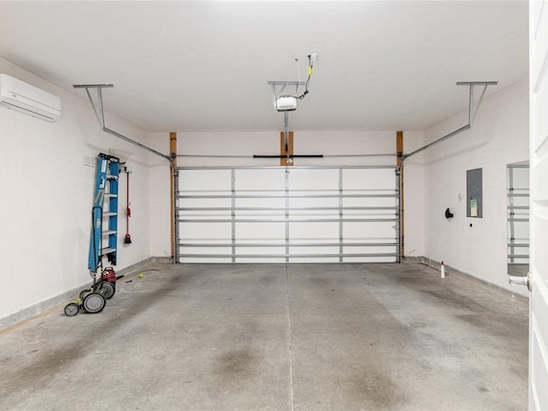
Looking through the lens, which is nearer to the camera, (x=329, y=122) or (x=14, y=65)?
(x=14, y=65)

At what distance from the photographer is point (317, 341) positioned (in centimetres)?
288

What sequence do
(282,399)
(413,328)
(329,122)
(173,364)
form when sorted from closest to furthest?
(282,399), (173,364), (413,328), (329,122)

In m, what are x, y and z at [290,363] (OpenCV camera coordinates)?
(0.14, 1.27, 2.50)

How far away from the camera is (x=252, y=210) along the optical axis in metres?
6.83

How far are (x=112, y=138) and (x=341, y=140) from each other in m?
4.46

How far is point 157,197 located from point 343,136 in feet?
14.2

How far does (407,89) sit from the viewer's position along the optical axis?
418 cm

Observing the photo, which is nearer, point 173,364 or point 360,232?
point 173,364

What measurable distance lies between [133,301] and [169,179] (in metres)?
3.32

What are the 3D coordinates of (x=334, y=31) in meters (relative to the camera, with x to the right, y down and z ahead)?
(0.54, -1.54, 2.73)

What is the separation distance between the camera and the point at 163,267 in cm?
647

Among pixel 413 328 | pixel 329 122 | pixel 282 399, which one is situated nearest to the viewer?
pixel 282 399

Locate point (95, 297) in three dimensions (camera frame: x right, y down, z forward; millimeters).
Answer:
(-2098, 1082, 3709)

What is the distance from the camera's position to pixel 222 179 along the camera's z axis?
6.86 meters

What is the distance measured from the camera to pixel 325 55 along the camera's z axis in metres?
3.18

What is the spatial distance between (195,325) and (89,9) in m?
3.00

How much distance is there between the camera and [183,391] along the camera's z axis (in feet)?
7.09

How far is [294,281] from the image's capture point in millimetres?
5246

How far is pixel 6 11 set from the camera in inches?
98.4

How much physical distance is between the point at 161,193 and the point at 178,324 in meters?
4.17

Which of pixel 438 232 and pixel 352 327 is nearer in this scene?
pixel 352 327

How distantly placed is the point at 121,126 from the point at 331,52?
422cm
